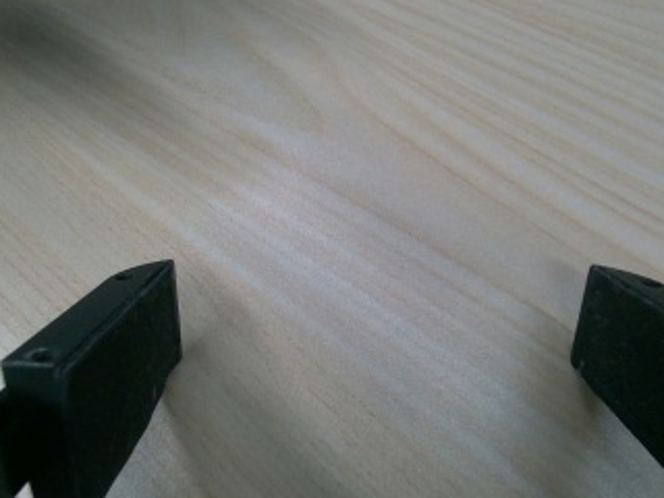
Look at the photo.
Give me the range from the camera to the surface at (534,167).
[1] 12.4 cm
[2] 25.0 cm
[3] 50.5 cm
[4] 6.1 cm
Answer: [1] 12.4 cm
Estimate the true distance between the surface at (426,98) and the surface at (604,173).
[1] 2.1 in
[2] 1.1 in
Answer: [1] 2.1 in
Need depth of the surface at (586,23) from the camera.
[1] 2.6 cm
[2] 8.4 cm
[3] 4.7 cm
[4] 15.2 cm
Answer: [4] 15.2 cm
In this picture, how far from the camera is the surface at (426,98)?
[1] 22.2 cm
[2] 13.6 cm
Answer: [2] 13.6 cm
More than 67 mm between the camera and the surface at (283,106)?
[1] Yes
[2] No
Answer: [1] Yes
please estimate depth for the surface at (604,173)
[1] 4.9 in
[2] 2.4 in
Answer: [1] 4.9 in
